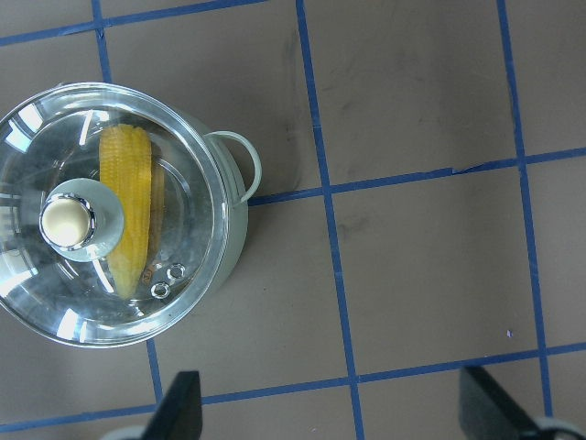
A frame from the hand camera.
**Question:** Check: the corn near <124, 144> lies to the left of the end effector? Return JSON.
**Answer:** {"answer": true}

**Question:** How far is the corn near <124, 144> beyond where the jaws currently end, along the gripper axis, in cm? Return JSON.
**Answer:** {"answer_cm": 27.1}

